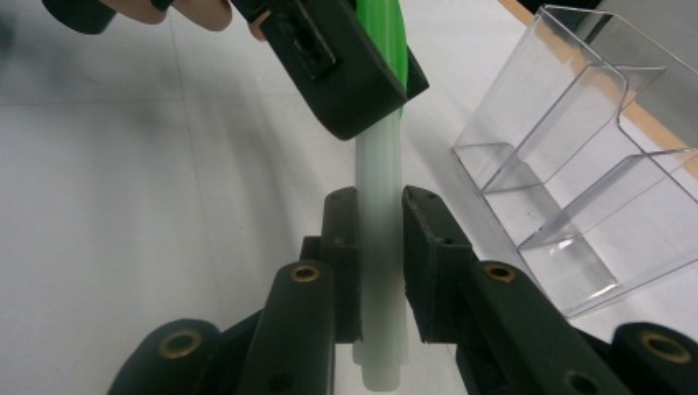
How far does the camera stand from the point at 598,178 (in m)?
0.154

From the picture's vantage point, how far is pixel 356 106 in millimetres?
81

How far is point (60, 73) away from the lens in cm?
20.6

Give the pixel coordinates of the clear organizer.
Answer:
[577,190]

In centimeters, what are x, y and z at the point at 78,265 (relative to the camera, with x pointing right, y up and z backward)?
(-11.2, -2.9, -14.7)

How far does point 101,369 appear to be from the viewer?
128 mm

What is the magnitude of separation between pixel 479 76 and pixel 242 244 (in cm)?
26.5

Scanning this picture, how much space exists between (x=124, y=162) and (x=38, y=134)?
4.4 centimetres

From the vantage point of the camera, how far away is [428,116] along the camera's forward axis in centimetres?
26.8

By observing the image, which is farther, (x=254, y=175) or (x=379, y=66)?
(x=254, y=175)

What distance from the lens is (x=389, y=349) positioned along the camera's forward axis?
0.094 metres

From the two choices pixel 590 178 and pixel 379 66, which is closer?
pixel 379 66

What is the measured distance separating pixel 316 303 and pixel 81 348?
122 millimetres

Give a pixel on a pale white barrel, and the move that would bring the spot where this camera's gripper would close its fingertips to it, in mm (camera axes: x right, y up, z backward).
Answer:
(379, 272), offset (-1, -13, 20)

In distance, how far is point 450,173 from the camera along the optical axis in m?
0.235

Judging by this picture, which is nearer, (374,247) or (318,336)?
(318,336)

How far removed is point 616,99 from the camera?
0.484ft

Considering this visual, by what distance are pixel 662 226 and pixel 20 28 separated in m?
0.351

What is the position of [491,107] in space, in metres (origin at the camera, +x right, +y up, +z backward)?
(0.086, 0.053, -0.213)
